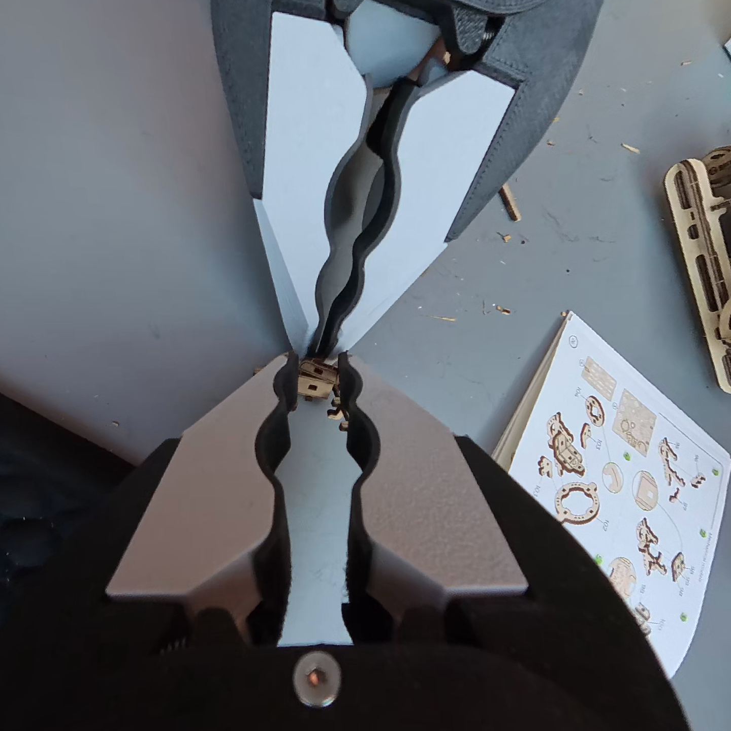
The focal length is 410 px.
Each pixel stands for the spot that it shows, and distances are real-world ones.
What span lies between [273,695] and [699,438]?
0.942 ft

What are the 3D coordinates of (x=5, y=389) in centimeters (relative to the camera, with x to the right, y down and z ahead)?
(-12.5, 0.9, 12.9)

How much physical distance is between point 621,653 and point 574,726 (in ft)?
0.052

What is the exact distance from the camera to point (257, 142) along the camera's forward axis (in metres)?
0.111

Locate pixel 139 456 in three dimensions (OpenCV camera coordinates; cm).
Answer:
(-8.5, 3.5, 14.3)

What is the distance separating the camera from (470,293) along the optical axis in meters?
0.205

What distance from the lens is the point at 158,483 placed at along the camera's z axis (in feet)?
0.254

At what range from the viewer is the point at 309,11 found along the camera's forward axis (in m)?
0.100

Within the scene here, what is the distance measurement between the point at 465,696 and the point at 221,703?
29mm

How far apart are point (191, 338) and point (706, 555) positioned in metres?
0.285

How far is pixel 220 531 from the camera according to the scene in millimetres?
69

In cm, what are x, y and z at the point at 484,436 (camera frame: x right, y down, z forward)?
(5.5, 3.5, 20.1)

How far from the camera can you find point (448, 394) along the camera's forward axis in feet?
0.642

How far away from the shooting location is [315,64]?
10.5 cm

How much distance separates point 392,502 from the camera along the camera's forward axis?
0.078 meters

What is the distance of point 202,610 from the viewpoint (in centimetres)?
5.8

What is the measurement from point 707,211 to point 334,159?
0.221 m
